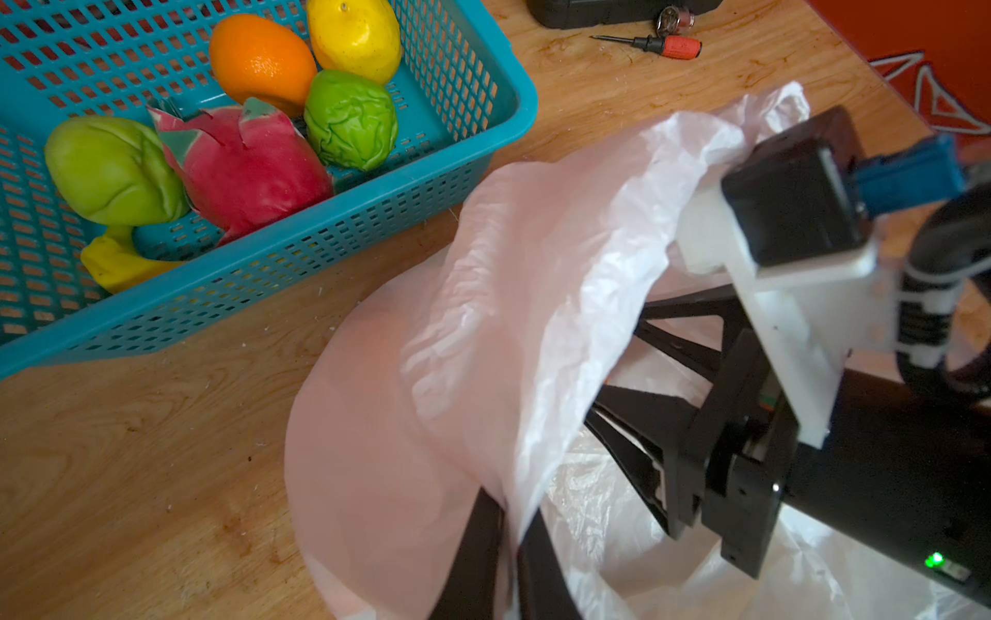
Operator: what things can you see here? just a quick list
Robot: basket of fruit and veg, plastic bag, robot gripper, screwdriver, wooden table
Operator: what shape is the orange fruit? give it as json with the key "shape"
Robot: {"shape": "round"}
Operator: How far away along the pointing direction is the basket @ (343, 236) from the gripper fingertips in centimetres? Format: JSON
Robot: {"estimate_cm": 17.4}
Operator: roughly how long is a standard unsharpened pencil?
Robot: a standard new pencil is about 19 cm long, or roughly 7.5 inches.
Operator: does the gripper need to shift right to line up with the basket @ (343, 236)
Format: JSON
Robot: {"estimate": false}
Operator: in gripper frame, up/down to the basket @ (343, 236) in centimetres? Format: JSON Count up as positive.
Robot: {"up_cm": 1.5}
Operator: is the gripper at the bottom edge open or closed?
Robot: looks nearly closed, pinching the bag
